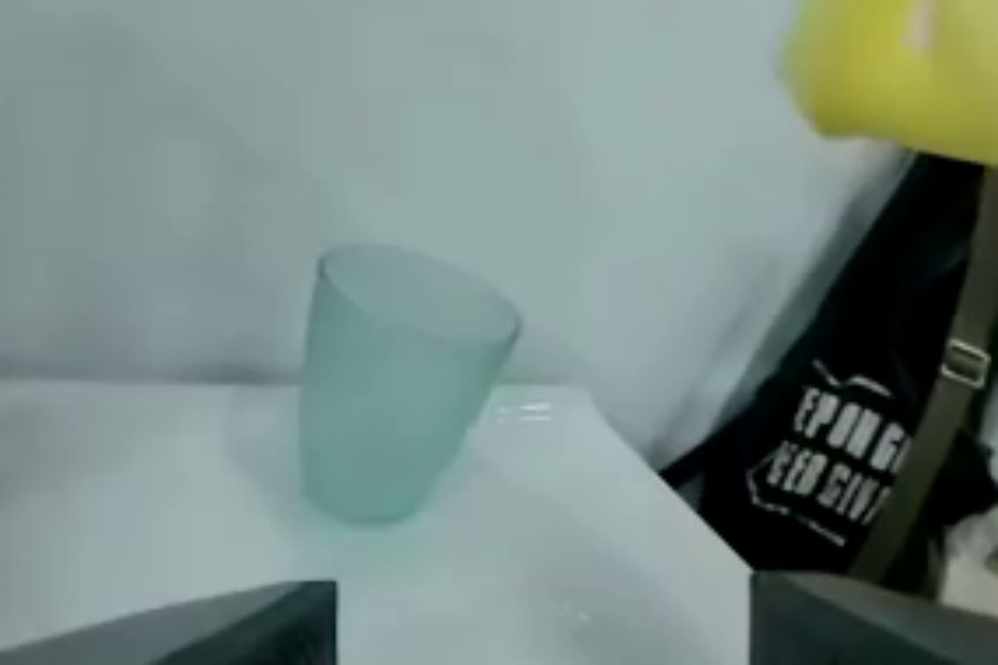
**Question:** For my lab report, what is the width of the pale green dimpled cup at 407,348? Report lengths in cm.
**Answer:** 7 cm

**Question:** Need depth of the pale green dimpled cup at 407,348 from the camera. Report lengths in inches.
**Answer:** 7 in

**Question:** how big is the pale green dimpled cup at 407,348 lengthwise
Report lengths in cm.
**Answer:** 12 cm

